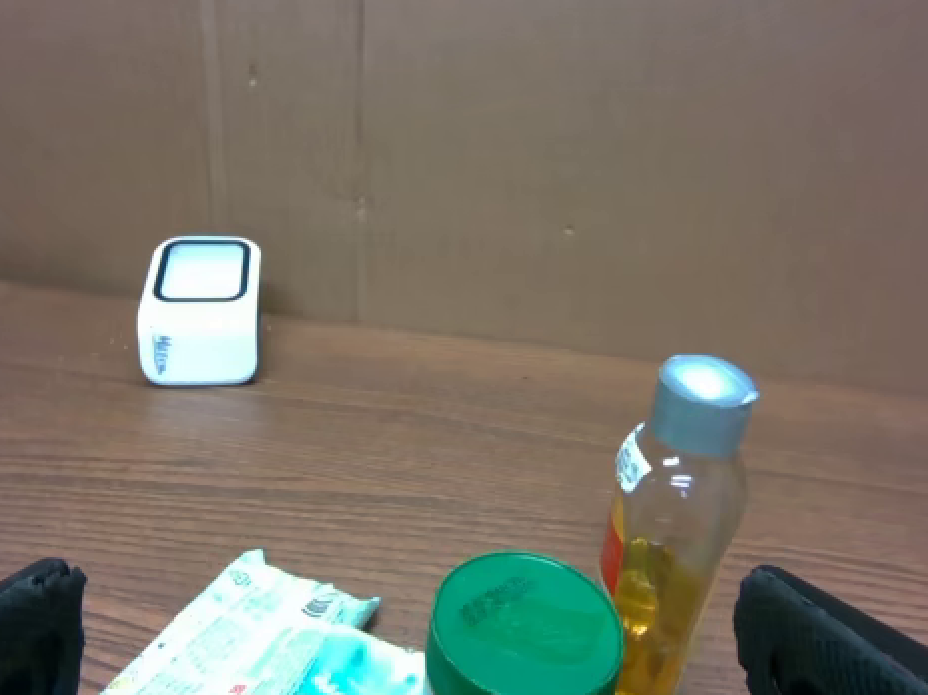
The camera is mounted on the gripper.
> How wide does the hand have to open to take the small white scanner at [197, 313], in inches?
3.5 in
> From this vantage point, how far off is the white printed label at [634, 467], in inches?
9.0 in
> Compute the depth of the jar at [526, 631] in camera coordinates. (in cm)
20.9 cm
